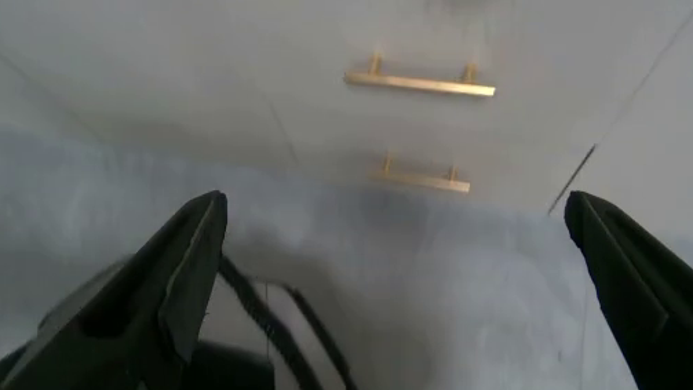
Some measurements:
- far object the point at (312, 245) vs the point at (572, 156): The point at (312, 245)
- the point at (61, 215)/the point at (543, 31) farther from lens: The point at (61, 215)
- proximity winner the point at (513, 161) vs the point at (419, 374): The point at (513, 161)
